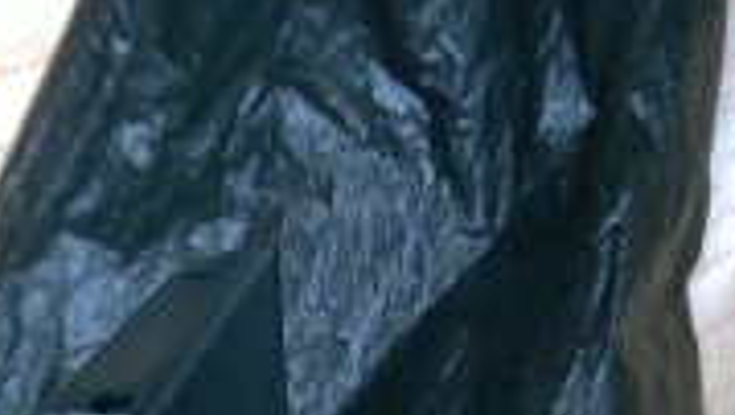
- depth of the spot at pixel (108, 158): 0.14 meters
- the spot at pixel (490, 338) camera depth: 0.12 meters
- d(the spot at pixel (310, 141), the spot at pixel (716, 355)): 0.07 meters
- estimated depth of the spot at pixel (310, 141): 0.14 meters
